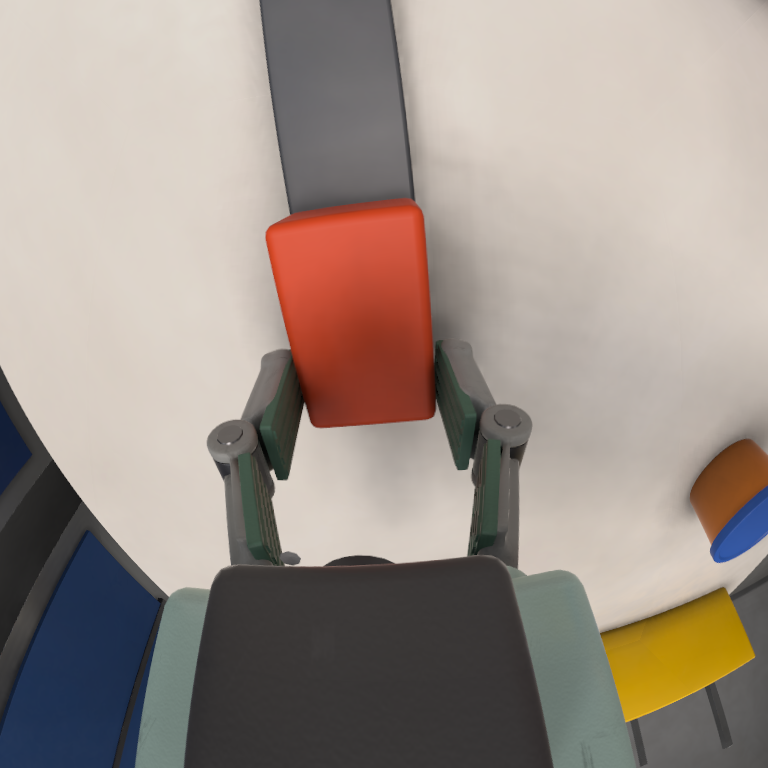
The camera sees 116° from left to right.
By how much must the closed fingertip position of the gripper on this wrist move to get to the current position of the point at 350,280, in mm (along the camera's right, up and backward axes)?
(-5, 34, 22)

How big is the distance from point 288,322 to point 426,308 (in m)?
0.046

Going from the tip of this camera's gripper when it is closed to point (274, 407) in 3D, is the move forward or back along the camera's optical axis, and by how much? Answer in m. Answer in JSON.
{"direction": "back", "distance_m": 0.025}

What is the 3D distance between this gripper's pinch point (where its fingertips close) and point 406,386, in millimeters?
14

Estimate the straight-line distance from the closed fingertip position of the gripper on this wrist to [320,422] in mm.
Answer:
24

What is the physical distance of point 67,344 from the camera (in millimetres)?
179

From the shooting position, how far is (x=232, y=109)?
0.121 m

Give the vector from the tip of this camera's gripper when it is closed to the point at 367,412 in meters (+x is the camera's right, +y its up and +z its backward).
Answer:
(0.000, -0.008, -0.005)

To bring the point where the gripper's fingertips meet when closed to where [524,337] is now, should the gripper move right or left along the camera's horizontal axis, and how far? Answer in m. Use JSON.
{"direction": "right", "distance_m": 0.075}

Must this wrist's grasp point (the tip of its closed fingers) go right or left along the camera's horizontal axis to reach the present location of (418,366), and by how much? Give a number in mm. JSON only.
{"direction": "right", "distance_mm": 18}

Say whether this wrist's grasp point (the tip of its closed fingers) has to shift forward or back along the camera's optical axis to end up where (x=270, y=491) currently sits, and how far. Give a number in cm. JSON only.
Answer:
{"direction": "back", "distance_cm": 2.5}

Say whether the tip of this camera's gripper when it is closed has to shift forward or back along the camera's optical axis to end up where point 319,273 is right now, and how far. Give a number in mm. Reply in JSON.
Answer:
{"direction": "back", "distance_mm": 23}

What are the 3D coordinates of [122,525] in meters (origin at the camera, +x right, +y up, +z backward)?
(-0.246, -0.133, -0.280)

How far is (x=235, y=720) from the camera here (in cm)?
2.1

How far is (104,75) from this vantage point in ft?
0.332

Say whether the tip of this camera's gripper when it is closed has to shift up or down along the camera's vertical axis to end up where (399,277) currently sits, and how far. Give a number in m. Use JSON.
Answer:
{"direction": "up", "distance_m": 0.035}

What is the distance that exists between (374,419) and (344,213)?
0.075 metres

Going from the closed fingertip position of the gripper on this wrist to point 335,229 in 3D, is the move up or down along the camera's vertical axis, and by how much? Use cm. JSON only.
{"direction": "up", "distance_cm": 4.8}

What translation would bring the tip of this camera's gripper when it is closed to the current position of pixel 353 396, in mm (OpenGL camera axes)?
(-5, -2, -1)

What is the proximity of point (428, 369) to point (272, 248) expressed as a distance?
0.066 metres
